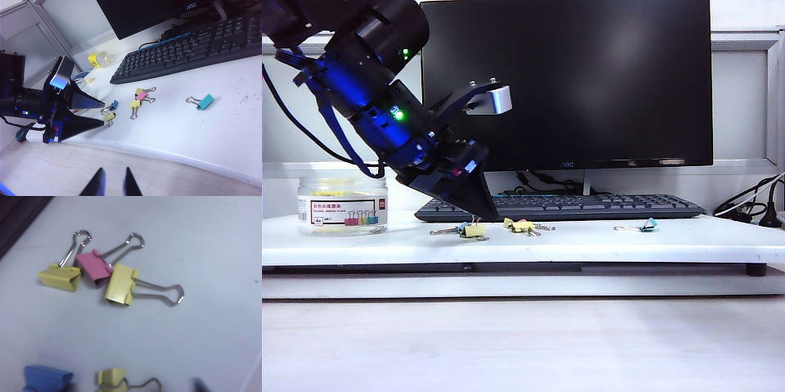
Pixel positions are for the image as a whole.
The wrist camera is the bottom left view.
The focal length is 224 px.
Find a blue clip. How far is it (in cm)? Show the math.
Location: (47, 378)
Opposite edges: (24, 377), (63, 385)
Apparent size = sqrt((63 - 24)^2 + (385 - 377)^2) = 40 px
Physical size: about 2.4 cm
Distance from the camera = focal length * physical size / apparent size = 224 * 2.4 / 40 = 13.4 cm
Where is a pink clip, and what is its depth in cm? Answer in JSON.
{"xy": [93, 267], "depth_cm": 14.9}
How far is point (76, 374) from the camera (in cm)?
13.4
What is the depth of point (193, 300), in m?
0.140
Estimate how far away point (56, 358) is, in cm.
13.9
